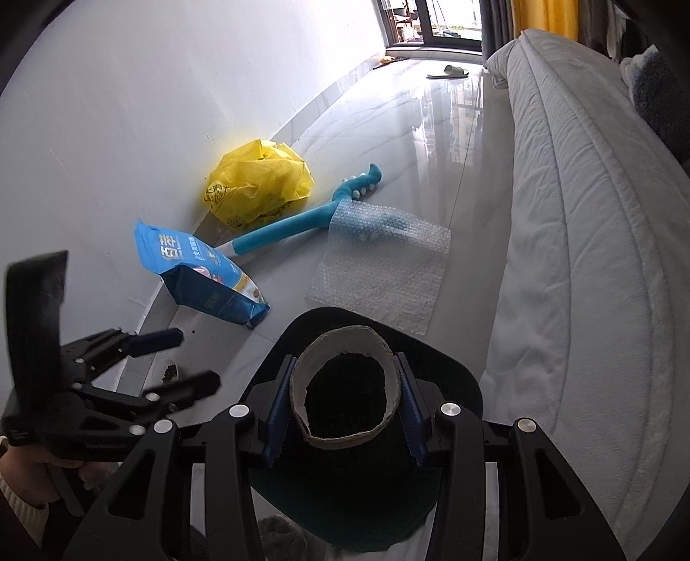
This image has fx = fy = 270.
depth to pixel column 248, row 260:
74.3 centimetres
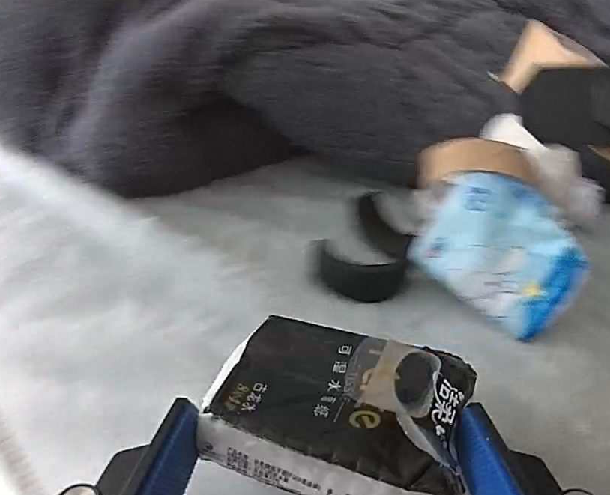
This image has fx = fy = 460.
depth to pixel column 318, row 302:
20.8 centimetres
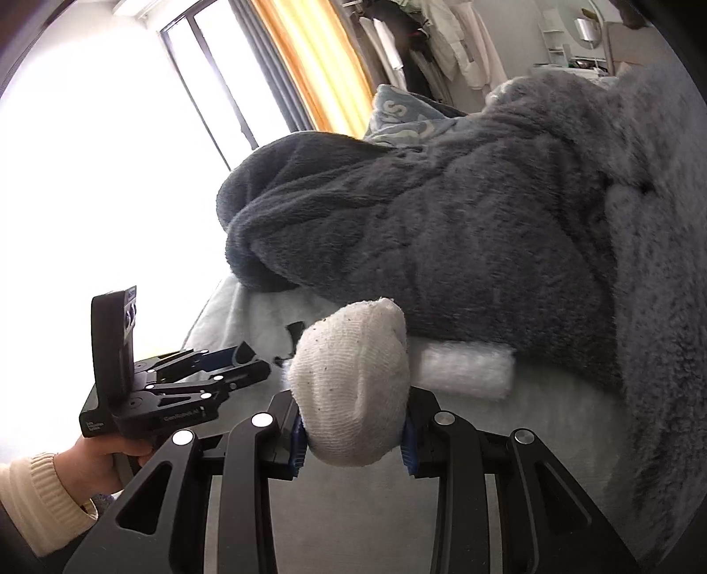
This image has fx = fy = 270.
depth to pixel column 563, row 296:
12.5 centimetres
